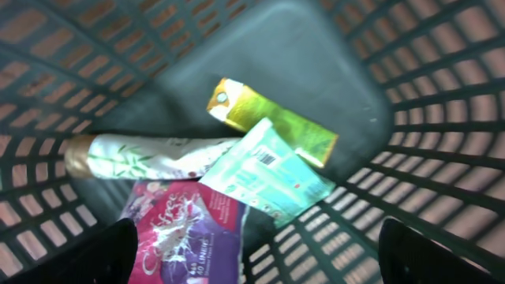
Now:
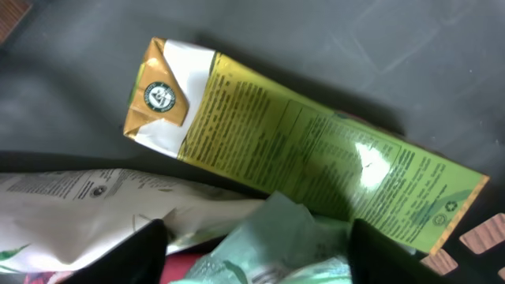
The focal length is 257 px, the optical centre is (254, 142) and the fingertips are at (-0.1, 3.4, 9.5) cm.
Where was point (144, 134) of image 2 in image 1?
[214, 110]
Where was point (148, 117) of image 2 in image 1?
[216, 104]
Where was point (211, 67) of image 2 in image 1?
[241, 89]
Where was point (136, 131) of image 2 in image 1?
[211, 108]
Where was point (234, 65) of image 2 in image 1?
[249, 89]
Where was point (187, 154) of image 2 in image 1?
[228, 118]
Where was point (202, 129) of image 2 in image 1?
[235, 110]
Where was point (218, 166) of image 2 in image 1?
[239, 123]
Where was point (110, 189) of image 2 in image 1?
[184, 143]
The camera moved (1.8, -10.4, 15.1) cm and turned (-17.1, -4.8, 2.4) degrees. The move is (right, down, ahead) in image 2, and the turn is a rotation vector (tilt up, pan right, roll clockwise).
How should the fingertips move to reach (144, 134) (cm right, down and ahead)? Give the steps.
Match in image 1: (214, 110)
Lens distortion: small
Without the rotation = (214, 110) rotated by (17.1, 4.8, -2.4) degrees = (230, 29)
Parallax in y = 29 - 134 = -105 px
Pixels from centre = 29 - 142 = -113 px
Depth = (focal length * move down - pixels from centre * move ahead) / parallax = (257 * (-10.4) - (-113) * 15.1) / (-105) = (-2672.8 - (-1706.3)) / (-105) = -966.5 / (-105) = 9.2 cm
Right of the camera = (x - centre x) * depth / focal length = (144 - 254) * 9.2 / 257 = -3.9 cm
Down from the camera = (y - centre y) * depth / focal length = (134 - 142) * 9.2 / 257 = -0.3 cm
Offset = (right, down, depth) - fingertips = (-3.9, -0.3, 9.2) - (-0.1, 3.4, 9.5) = (-3.8, -3.7, -0.3) cm
Would the fingertips close on that exact spot? no
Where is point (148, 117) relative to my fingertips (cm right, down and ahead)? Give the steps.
Match in image 1: (216, 104)
Lens distortion: small
Without the rotation = (216, 104) rotated by (17.1, 4.8, -2.4) degrees = (232, 22)
Parallax in y = 22 - 117 = -95 px
Pixels from centre = 22 - 142 = -120 px
Depth = (focal length * move down - pixels from centre * move ahead) / parallax = (257 * (-10.4) - (-120) * 15.1) / (-95) = (-2672.8 - (-1812)) / (-95) = -860.8 / (-95) = 9.1 cm
Right of the camera = (x - centre x) * depth / focal length = (148 - 254) * 9.1 / 257 = -3.8 cm
Down from the camera = (y - centre y) * depth / focal length = (117 - 142) * 9.1 / 257 = -0.9 cm
Offset = (right, down, depth) - fingertips = (-3.8, -0.9, 9.1) - (-0.1, 3.4, 9.5) = (-3.7, -4.3, -0.4) cm
Would the fingertips close on that exact spot? no
